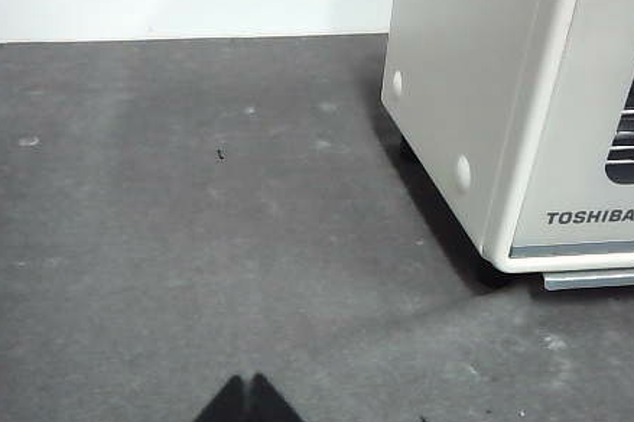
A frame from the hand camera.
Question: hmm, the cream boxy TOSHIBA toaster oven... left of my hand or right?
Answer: The cream boxy TOSHIBA toaster oven lies to the gripper's right.

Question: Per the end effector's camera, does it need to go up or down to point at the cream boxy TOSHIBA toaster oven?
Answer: Going by the hand-eye camera, the hand must shift toward the cream boxy TOSHIBA toaster oven up.

